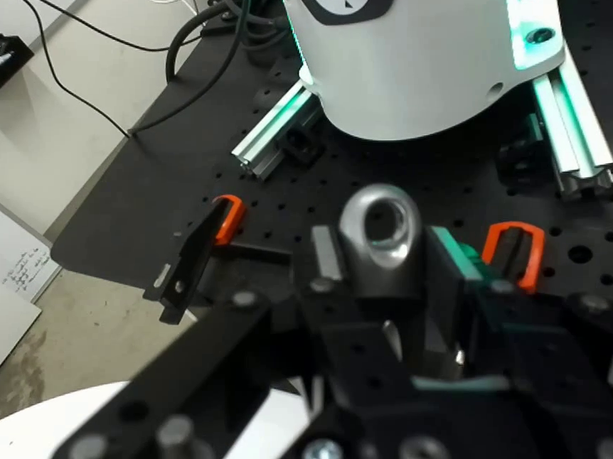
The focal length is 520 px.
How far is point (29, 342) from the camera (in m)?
1.572
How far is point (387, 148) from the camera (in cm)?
37.9
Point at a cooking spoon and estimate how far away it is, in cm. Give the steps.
Location: (389, 282)
Edge pixels: (381, 183), (381, 298)
Apparent span = 298 - 183 = 115 px
Physical span ≈ 3.7 cm
Distance = focal length * physical span / apparent span = 520 * 3.7 / 115 = 16.7 cm
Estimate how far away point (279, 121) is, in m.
0.411
